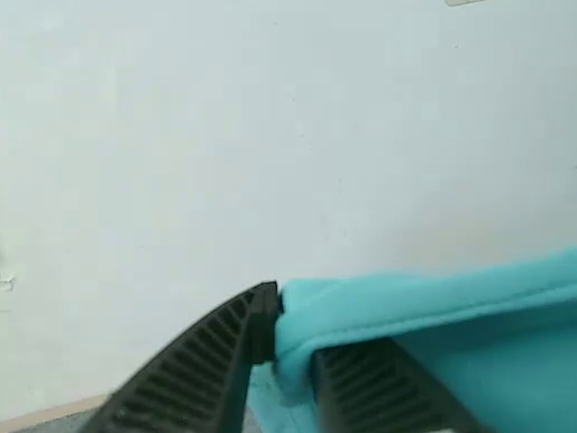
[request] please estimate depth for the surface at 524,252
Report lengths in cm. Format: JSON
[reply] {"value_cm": 58.8}
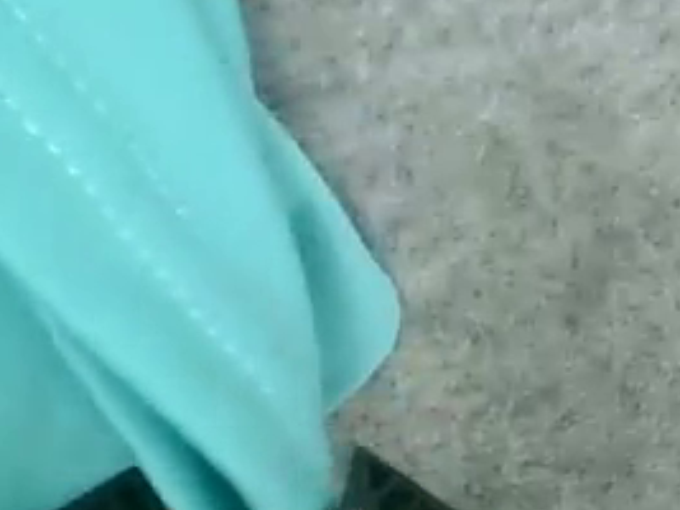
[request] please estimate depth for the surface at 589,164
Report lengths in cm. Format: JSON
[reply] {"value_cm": 16.9}
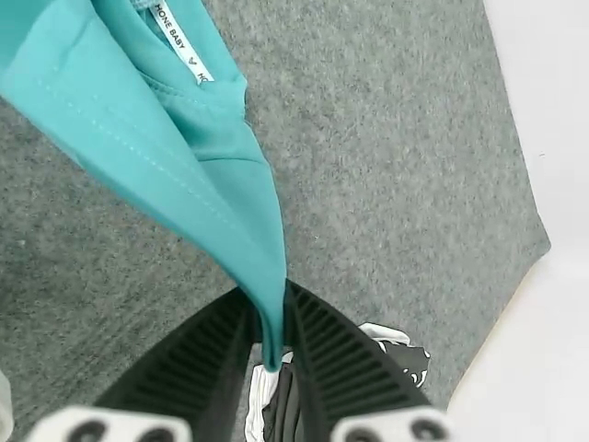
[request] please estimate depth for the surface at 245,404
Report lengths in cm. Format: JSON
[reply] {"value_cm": 33.2}
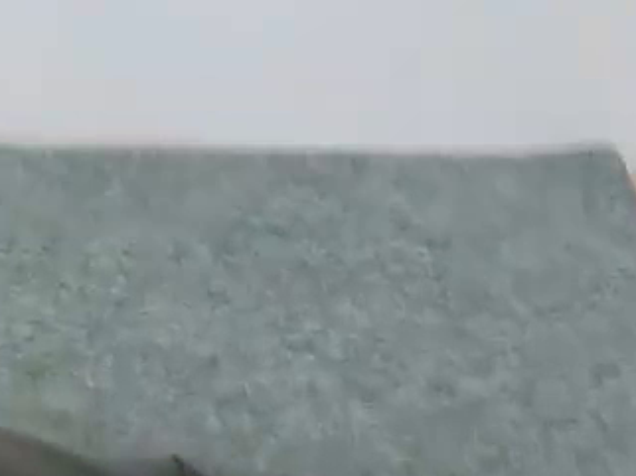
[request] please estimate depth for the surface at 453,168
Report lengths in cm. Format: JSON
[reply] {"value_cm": 51.6}
